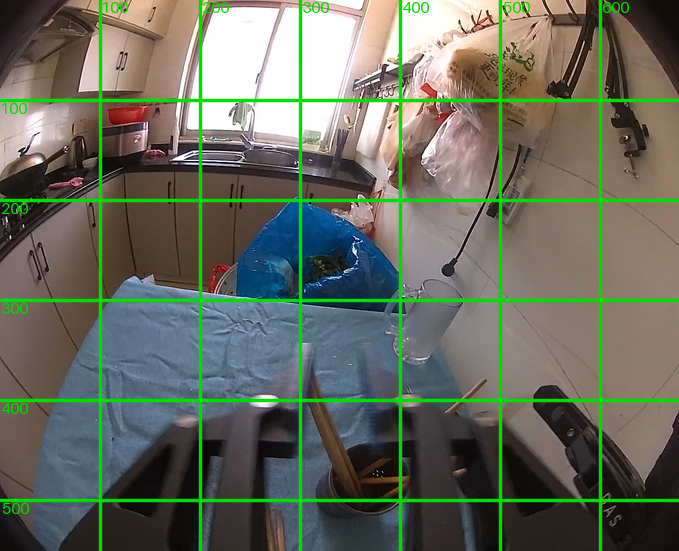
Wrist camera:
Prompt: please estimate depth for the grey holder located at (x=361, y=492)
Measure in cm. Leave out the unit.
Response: 21

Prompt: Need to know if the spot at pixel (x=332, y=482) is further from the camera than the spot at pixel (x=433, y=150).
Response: nope

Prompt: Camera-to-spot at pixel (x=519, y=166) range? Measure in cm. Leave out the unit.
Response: 43

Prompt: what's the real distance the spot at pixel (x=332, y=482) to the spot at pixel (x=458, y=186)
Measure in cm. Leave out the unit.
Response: 63

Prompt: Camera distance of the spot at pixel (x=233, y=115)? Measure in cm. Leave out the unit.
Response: 126

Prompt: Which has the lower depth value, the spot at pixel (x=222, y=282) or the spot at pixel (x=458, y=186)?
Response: spot at pixel (x=458, y=186)

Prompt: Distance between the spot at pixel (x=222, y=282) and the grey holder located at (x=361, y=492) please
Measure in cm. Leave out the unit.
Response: 74

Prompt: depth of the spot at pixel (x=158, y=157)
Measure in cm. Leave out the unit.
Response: 118

